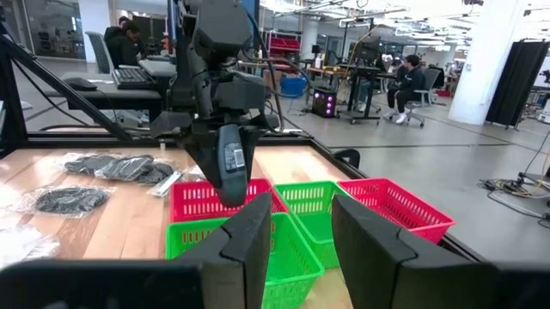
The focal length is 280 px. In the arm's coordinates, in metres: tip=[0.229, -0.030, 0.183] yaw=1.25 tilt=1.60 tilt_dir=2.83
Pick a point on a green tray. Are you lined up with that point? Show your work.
Green tray: pixel (295, 269)
Spot straight below the gripper: below the picture
Gap right in the picture ≈ 0.031 m
Gap up in the picture ≈ 0.178 m
Picture right, in the arm's axes = (cos(yaw), sin(yaw)) = (cos(1.25), sin(1.25)) = (0.315, 0.949)
Picture up, in the arm's axes = (-sin(yaw), cos(yaw)) = (-0.949, 0.315)
Move = gap right × picture right + gap up × picture up = 0.031 × (0.315, 0.949) + 0.178 × (-0.949, 0.315) = (-0.159, 0.085) m
New position = tip + move = (0.229, -0.030) + (-0.159, 0.085) = (0.070, 0.055) m
Length of the move = √((-0.159)² + 0.085²) = 0.180 m
Lined up (within 0.02 m)? 0.180 ≥ 0.02, so no
